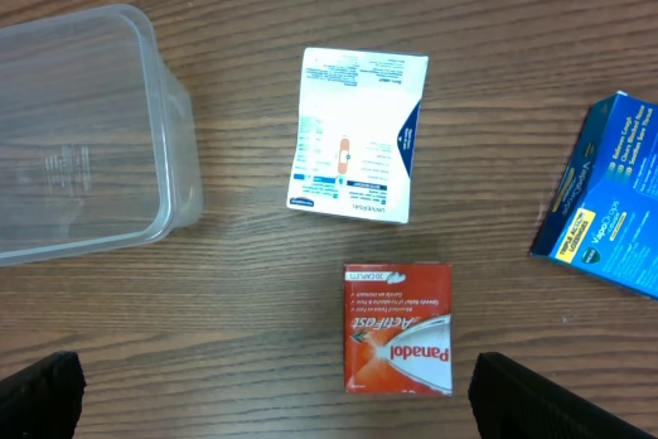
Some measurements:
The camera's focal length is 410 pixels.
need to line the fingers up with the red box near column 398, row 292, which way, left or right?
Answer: right
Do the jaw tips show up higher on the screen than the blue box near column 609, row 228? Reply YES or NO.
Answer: NO
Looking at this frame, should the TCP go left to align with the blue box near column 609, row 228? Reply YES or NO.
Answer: NO
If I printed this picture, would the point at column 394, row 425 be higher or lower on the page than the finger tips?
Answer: lower
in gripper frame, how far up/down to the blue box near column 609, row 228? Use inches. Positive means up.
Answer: -1.4
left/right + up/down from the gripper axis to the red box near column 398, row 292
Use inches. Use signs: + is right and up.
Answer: (3.3, -3.2)
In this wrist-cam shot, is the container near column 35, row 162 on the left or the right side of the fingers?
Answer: left
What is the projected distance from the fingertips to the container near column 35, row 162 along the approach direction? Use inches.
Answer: 10.0
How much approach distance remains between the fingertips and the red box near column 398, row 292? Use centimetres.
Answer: 15.7
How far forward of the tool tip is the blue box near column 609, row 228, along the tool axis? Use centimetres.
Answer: 15.9
